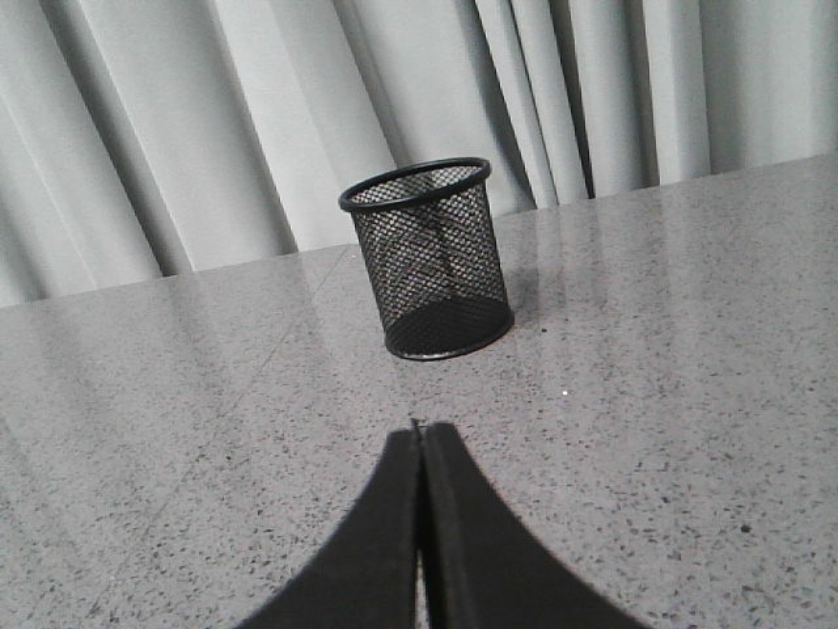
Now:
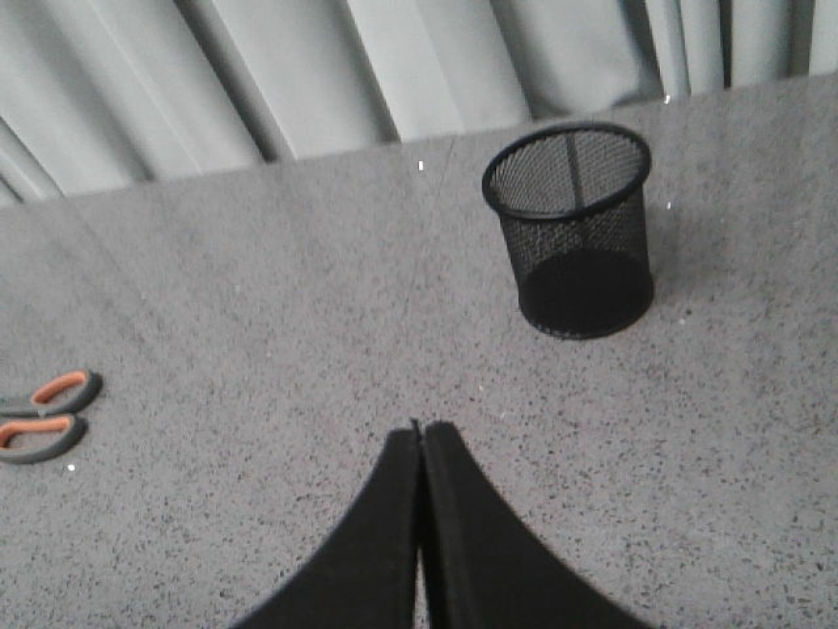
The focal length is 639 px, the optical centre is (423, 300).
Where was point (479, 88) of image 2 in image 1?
hidden
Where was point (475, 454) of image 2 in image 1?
[313, 455]
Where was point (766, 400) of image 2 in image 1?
[613, 381]
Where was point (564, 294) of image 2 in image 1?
[420, 305]
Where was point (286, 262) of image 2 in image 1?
[157, 338]
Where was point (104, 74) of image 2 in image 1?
[15, 196]
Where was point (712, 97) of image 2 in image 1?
[576, 204]
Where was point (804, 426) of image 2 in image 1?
[649, 395]
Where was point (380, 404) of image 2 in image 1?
[220, 430]
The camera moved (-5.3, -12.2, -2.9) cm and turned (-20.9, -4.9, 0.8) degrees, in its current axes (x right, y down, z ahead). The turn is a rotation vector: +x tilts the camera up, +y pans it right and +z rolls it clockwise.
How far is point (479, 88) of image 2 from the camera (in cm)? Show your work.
In image 1: hidden, so can't triangulate
Estimated depth ~ 58.6 cm
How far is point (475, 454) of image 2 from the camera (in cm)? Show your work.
In image 1: (313, 455)
Lens distortion: small
Without the rotation = (313, 455) rotated by (20.9, 4.9, -0.8) degrees = (371, 219)
Disparity in y = 219 - 454 = -235 px
Pixels from centre = 219 - 300 = -81 px
Depth = (focal length * move down - pixels from centre * move ahead) / disparity = (639 * (-12.2) - (-81) * (-2.9)) / (-235) = (-7795.8 - 234.9) / (-235) = -8030.7 / (-235) = 34.2 cm
